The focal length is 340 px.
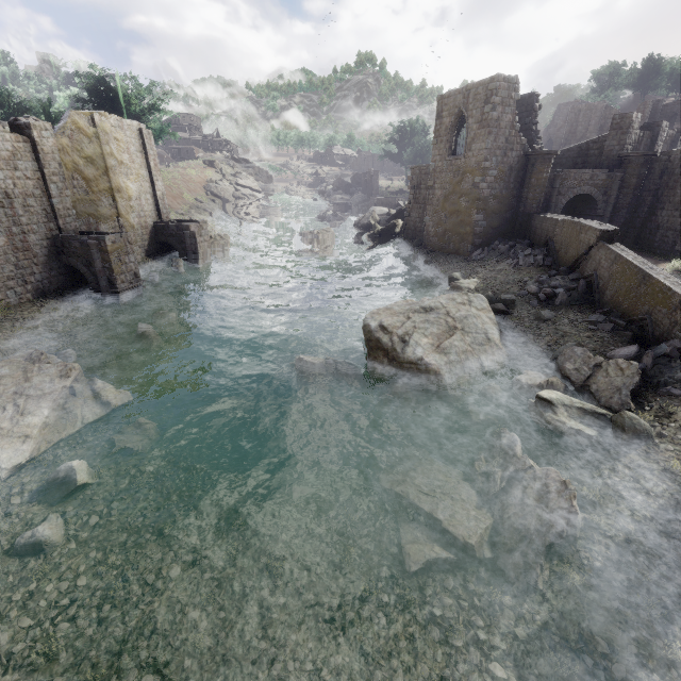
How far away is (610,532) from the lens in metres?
8.00

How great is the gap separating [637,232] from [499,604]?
28610 mm

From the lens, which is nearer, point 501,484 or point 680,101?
point 501,484

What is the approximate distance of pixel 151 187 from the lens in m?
27.3

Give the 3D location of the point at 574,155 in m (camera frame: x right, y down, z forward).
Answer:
(18.98, -15.00, 27.67)

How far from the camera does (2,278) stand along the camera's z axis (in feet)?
54.6

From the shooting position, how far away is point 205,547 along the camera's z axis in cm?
845

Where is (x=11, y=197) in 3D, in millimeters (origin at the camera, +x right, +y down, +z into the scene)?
(-16321, -7093, 16875)

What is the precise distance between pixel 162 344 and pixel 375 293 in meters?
14.3

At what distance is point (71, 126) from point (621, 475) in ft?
99.3

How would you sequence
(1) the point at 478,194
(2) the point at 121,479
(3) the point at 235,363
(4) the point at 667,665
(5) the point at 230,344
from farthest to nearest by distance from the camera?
(1) the point at 478,194
(5) the point at 230,344
(3) the point at 235,363
(2) the point at 121,479
(4) the point at 667,665

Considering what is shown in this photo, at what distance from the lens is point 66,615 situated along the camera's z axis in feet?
22.9

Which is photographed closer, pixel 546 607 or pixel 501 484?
pixel 546 607

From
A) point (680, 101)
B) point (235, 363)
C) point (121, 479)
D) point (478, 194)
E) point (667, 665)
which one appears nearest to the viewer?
point (667, 665)

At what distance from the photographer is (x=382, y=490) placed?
10.1 metres

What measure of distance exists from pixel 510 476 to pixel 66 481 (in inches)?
477

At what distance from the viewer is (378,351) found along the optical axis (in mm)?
13195

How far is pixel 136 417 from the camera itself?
38.5 ft

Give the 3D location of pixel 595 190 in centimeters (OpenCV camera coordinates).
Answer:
(1859, -1091, 2484)

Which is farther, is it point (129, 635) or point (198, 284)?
point (198, 284)

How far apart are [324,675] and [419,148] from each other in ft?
229

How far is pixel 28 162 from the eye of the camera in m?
17.6

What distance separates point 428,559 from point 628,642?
12.3 feet
